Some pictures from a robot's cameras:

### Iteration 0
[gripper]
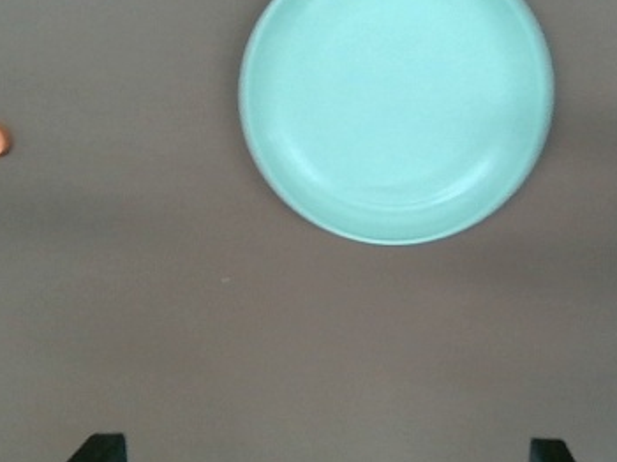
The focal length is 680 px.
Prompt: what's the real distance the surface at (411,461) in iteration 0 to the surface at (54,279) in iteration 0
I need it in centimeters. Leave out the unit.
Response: 32.3

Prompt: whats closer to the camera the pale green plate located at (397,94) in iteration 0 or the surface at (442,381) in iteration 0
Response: pale green plate located at (397,94) in iteration 0


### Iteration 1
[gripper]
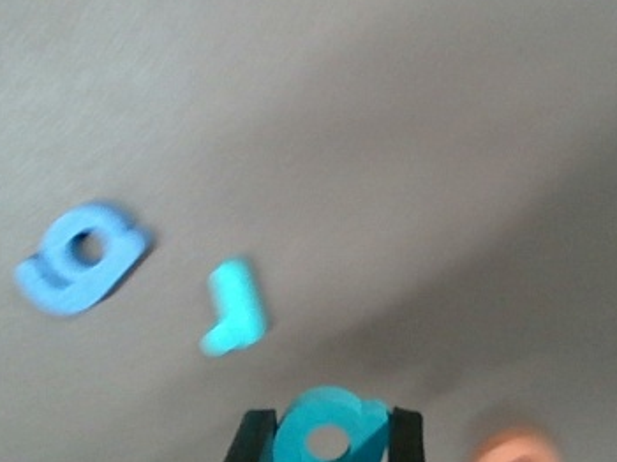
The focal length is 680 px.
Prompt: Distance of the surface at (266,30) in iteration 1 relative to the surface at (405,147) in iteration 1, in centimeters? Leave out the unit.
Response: 5.2


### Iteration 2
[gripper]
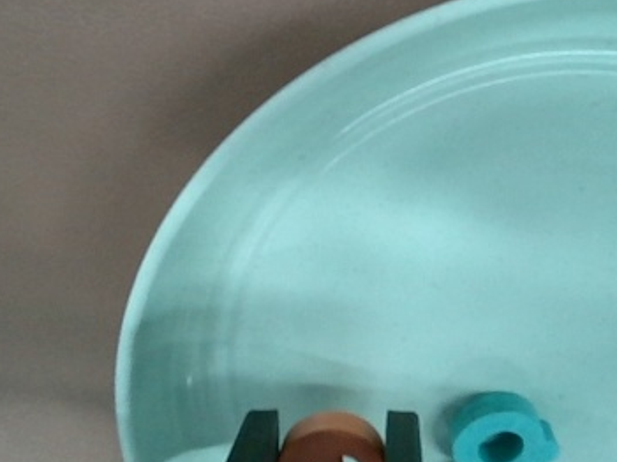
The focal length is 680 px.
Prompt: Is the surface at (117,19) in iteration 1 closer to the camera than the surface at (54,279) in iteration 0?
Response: yes


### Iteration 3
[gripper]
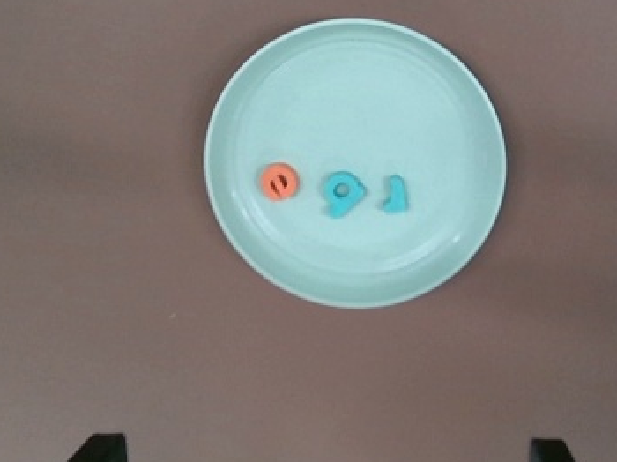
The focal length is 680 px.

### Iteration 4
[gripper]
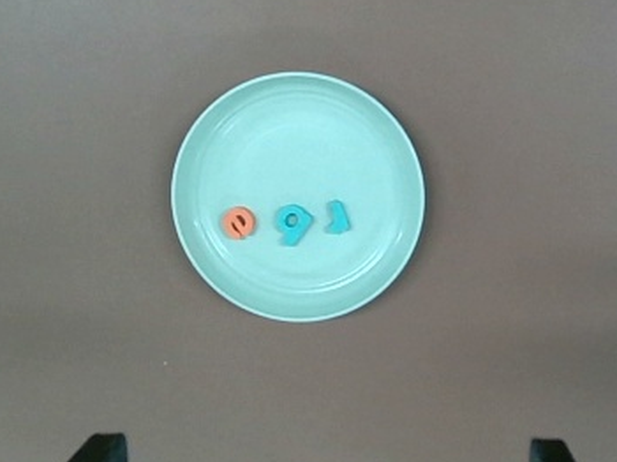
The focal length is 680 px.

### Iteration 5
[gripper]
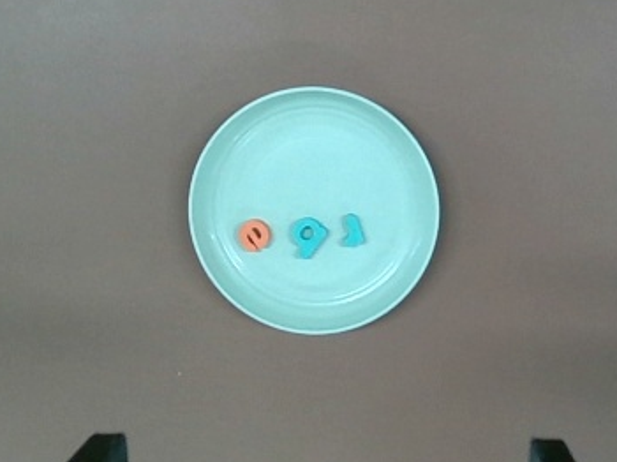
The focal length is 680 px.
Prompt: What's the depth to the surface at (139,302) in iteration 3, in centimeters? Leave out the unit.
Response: 54.0

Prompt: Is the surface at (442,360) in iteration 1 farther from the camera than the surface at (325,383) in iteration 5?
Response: no

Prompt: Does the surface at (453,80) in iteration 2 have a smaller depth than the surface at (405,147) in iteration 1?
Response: yes

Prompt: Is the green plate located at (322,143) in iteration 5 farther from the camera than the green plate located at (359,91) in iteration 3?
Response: yes

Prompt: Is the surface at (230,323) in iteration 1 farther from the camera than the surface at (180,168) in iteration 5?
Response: no

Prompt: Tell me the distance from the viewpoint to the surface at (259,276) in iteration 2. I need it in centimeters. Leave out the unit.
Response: 15.9

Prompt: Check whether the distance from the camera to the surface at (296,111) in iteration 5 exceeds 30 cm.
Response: yes

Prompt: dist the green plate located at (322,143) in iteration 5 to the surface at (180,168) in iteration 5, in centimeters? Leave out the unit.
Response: 11.9

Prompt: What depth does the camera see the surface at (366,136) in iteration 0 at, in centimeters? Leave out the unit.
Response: 46.7

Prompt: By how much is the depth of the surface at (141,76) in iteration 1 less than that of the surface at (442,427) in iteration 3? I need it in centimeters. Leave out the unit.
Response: 34.5

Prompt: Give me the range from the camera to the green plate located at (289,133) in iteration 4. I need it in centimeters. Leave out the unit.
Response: 55.0

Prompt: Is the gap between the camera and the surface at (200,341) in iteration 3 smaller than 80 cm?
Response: yes

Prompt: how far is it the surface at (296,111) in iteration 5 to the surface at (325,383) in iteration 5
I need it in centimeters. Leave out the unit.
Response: 23.3

